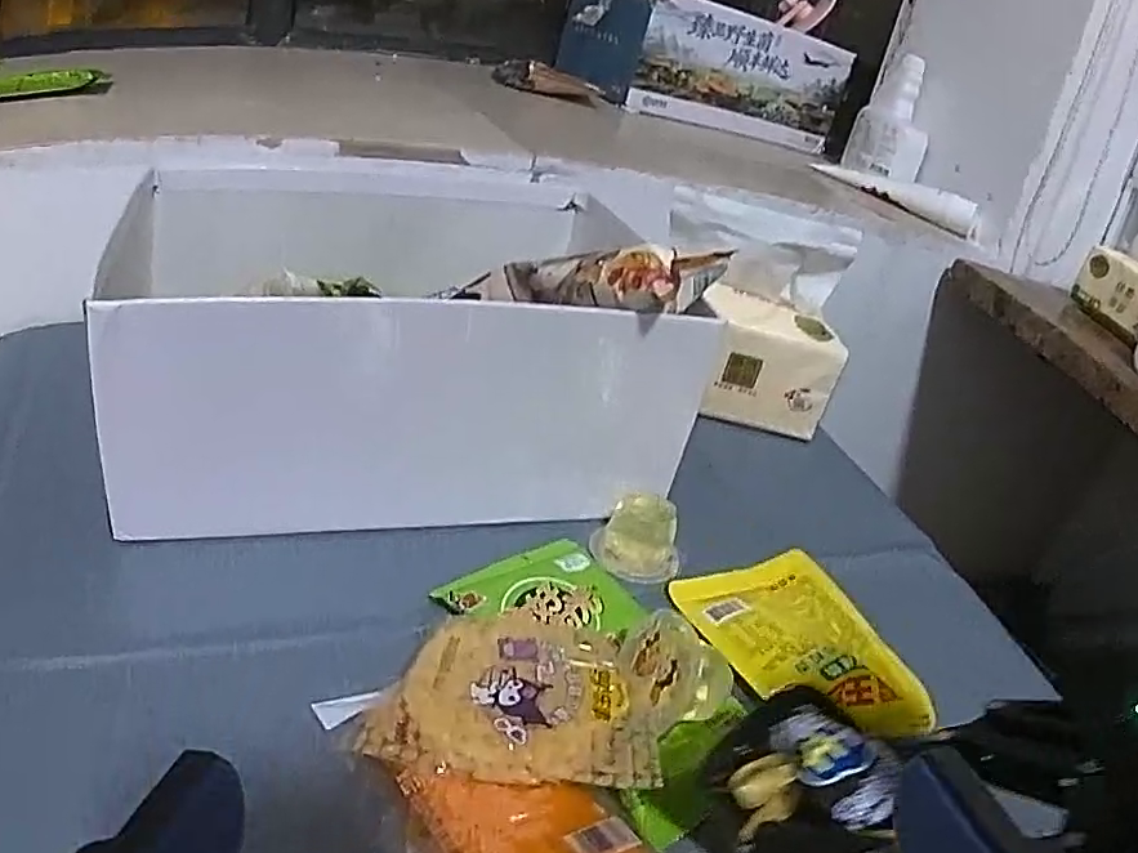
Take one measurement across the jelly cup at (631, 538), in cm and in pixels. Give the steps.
Physical span ≈ 4.4 cm
Opposite edges: (588, 538), (675, 538)
Apparent span = 675 - 588 = 87 px
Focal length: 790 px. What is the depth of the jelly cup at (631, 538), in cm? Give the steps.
Depth = focal length * physical span / apparent span = 790 * 4.4 / 87 = 40.0 cm
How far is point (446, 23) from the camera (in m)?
0.877
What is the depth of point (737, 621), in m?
0.358
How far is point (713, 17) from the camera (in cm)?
74.8
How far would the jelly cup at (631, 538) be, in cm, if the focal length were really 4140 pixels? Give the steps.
Depth = focal length * physical span / apparent span = 4140 * 4.4 / 87 = 209.4 cm
